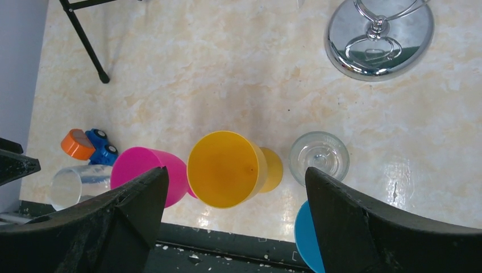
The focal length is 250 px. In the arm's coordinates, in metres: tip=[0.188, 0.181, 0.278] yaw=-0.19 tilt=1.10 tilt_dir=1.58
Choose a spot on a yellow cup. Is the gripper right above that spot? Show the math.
Yellow cup: pixel (235, 169)
Going straight down, the gripper lands at: (295, 181)
Error right in the image ≈ -0.055 m
Error up in the image ≈ 0.013 m
Image right, in the arm's axes = (cos(yaw), sin(yaw)) = (cos(-0.19), sin(-0.19)) = (0.982, -0.189)
Image up, in the arm's axes = (-sin(yaw), cos(yaw)) = (0.189, 0.982)
Move = error right × image right + error up × image up = -0.055 × (0.982, -0.189) + 0.013 × (0.189, 0.982) = (-0.052, 0.023) m
Target = tip + move = (0.188, 0.181) + (-0.052, 0.023) = (0.136, 0.204) m
Distance to move = √((-0.052)² + 0.023²) = 0.057 m
Lined up (within 0.02 m)? 0.057 ≥ 0.02, so no
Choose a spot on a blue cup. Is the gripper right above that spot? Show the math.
Blue cup: pixel (305, 235)
Going straight down, the gripper lands at: (295, 181)
Error right in the image ≈ 0.029 m
Error up in the image ≈ -0.054 m
Image right, in the arm's axes = (cos(yaw), sin(yaw)) = (cos(-0.19), sin(-0.19)) = (0.982, -0.189)
Image up, in the arm's axes = (-sin(yaw), cos(yaw)) = (0.189, 0.982)
Move = error right × image right + error up × image up = 0.029 × (0.982, -0.189) + (-0.054) × (0.189, 0.982) = (0.018, -0.059) m
Target = tip + move = (0.188, 0.181) + (0.018, -0.059) = (0.206, 0.122) m
Distance to move = √(0.018² + (-0.059)²) = 0.062 m
Lined up (within 0.02 m)? 0.062 ≥ 0.02, so no
